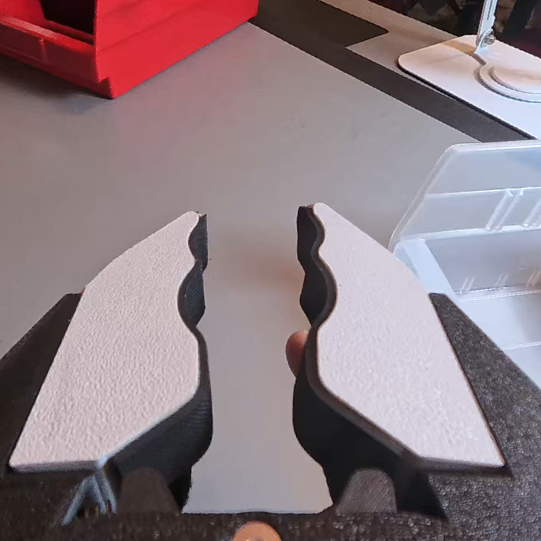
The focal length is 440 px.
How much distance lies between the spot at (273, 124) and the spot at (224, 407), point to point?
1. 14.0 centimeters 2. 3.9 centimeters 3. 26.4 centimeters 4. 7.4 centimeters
3
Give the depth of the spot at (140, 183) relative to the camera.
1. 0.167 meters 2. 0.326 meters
2
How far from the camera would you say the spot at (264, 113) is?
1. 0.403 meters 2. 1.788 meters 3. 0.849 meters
1
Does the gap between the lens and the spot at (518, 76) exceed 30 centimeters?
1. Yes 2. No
1
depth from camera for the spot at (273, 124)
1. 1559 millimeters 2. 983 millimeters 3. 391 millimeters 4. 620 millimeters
3
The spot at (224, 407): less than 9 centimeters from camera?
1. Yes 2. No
2
